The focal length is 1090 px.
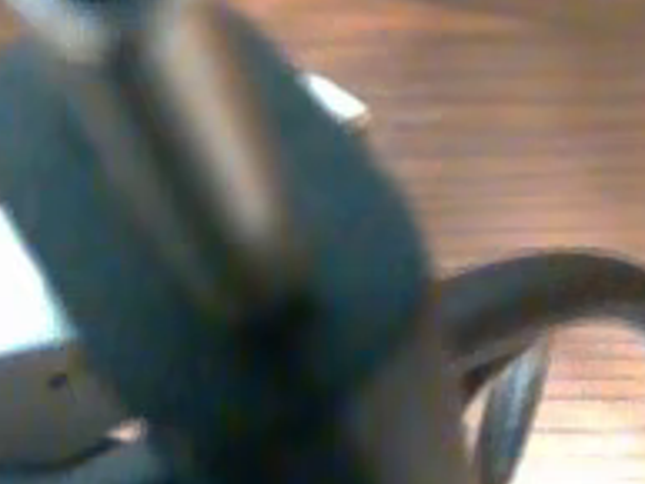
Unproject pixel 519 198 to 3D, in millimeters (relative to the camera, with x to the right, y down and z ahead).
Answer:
(42, -9, 227)

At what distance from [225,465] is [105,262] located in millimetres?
13

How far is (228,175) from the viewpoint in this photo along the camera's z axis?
0.05 meters

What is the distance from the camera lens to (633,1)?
8.92 inches

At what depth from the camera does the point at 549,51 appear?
229mm

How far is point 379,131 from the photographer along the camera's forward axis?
0.23 metres

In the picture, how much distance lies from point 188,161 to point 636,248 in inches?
7.26

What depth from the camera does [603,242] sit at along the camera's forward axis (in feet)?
0.73

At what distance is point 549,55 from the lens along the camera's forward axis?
0.23 meters

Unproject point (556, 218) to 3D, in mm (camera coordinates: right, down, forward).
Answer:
(50, -5, 226)

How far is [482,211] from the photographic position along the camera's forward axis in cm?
22.8

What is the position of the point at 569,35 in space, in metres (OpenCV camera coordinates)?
(0.053, -0.044, 0.229)

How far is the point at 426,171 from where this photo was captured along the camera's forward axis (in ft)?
0.76

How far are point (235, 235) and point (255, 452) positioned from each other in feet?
0.04

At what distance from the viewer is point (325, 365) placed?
0.181 feet
